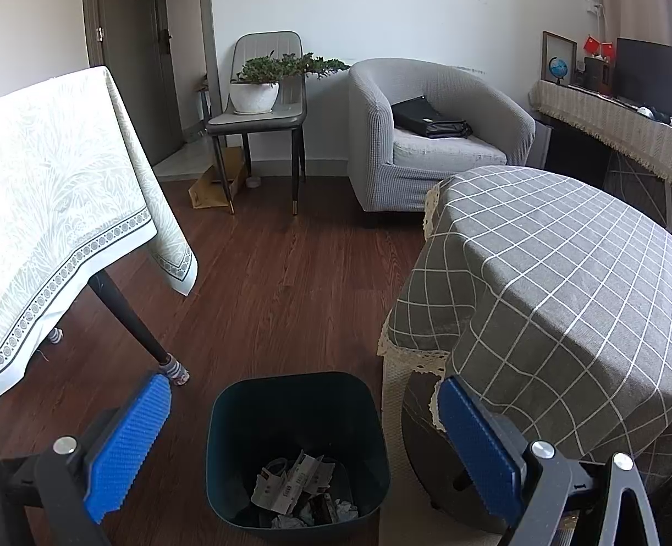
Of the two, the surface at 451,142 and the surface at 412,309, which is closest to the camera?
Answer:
the surface at 412,309
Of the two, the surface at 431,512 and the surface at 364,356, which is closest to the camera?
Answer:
the surface at 431,512
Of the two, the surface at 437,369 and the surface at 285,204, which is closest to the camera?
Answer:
the surface at 437,369
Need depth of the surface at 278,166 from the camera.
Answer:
approx. 1821 millimetres
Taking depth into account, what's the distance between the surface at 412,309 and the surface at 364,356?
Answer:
approx. 486 millimetres
